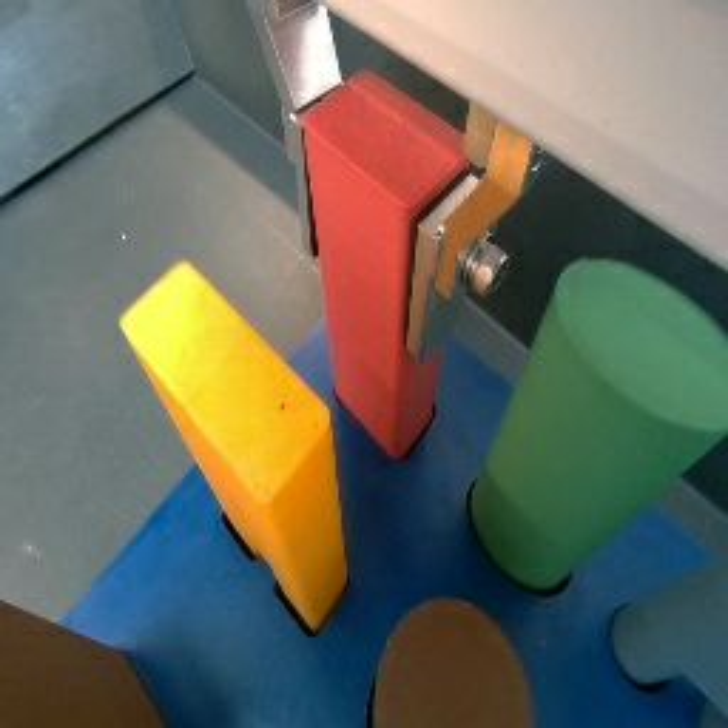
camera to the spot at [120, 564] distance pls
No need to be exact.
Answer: Its depth is about 18cm.
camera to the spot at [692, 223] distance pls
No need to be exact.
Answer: Its depth is about 6cm.
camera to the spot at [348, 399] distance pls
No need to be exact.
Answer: Its depth is about 20cm.
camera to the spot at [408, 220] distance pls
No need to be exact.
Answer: Its depth is about 11cm.
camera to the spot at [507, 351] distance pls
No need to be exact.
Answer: Its depth is about 28cm.
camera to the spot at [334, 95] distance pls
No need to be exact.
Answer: Its depth is about 13cm.
